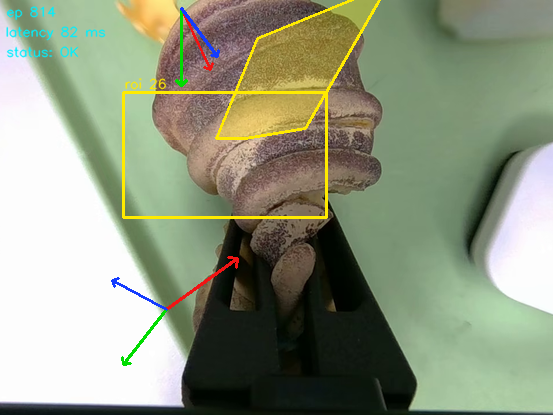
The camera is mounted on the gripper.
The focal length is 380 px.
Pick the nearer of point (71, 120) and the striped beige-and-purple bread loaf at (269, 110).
The striped beige-and-purple bread loaf at (269, 110) is closest.
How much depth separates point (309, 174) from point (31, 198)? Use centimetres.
It's 6.9 cm farther away.
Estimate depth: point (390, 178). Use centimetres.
Its depth is about 17.3 cm.
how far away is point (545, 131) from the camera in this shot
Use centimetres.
17.6 cm or so.
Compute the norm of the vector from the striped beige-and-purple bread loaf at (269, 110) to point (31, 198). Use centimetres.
13.5 cm or so.
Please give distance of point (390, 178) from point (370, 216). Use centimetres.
The distance is about 1.9 cm.
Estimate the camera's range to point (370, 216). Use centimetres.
Estimated at 17.4 cm.
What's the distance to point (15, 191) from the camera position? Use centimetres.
Roughly 16.8 cm from the viewpoint.
